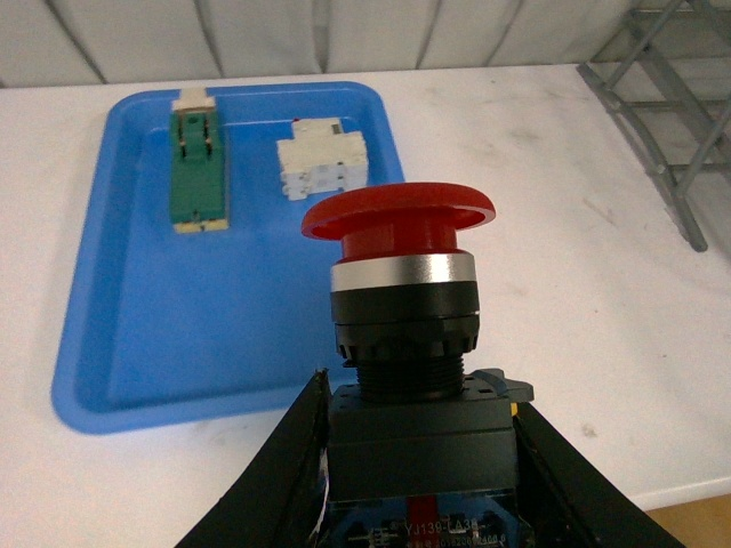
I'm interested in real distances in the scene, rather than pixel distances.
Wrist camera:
The straight-line distance between the spot at pixel (35, 328) and the spot at pixel (49, 497) is 12.6 cm.
A straight line from the spot at pixel (79, 528) to the button located at (406, 307) would be 30.8 cm long.
By my estimate, the button located at (406, 307) is 7.9 cm from the camera.
